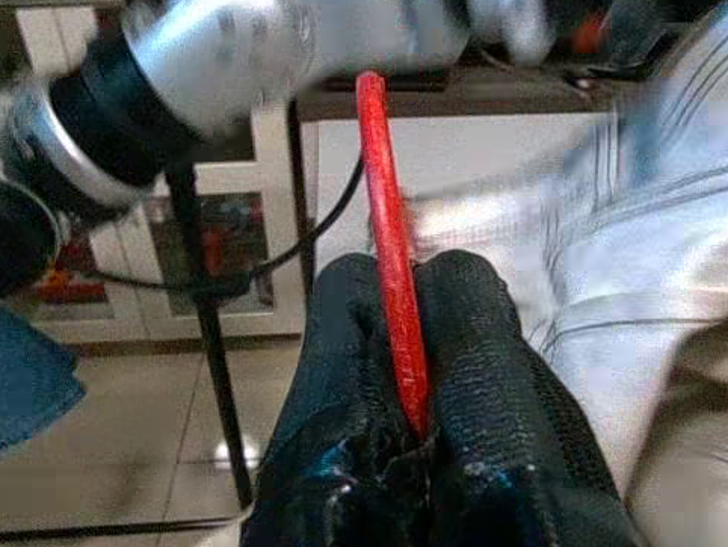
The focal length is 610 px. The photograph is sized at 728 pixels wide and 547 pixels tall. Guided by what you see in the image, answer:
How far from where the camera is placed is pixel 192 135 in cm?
24.8

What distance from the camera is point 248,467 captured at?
1098 mm

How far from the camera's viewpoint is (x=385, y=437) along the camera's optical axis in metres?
0.063

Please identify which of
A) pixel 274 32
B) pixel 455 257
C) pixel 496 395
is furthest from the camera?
pixel 274 32

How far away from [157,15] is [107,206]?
0.083 meters

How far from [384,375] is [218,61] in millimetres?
188

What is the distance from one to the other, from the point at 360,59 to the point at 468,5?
0.156 feet

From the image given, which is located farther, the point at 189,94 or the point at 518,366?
the point at 189,94

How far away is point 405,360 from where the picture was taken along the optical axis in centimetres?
6.9

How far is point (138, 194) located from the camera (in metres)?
0.266

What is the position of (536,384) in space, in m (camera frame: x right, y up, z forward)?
(0.018, -0.012, 0.065)

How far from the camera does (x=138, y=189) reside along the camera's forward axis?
0.264 meters

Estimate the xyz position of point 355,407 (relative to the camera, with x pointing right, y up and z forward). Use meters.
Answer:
(-0.001, -0.014, 0.064)

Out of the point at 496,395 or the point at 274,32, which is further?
the point at 274,32

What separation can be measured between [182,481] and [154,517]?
72 mm

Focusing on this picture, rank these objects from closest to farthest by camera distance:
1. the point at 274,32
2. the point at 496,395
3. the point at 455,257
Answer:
the point at 496,395 < the point at 455,257 < the point at 274,32

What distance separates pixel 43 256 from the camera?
255 mm

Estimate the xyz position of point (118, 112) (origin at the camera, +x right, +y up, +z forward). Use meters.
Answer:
(-0.096, 0.063, 0.236)

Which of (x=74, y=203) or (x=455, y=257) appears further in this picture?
(x=74, y=203)

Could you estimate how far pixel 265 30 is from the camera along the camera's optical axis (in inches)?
8.62

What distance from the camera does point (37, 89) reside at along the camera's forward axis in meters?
0.245

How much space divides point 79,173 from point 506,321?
222 mm
